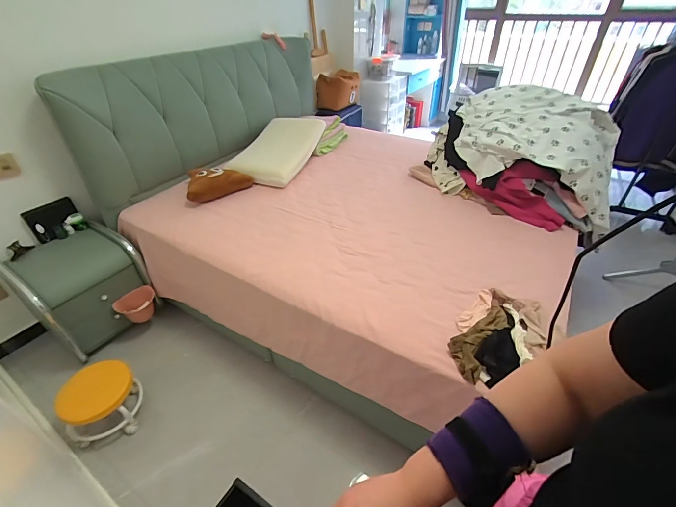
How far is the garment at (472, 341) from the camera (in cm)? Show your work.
Edges: (502, 307), (463, 378)
Real size ≈ 24.8 cm
Size in the image = √((502 - 463)² + (378 - 307)²) = 81 px
Focal length ≈ 340 px
Depth = focal length × real size / size in the image = 340 × 24.8 / 81 = 104.1 cm
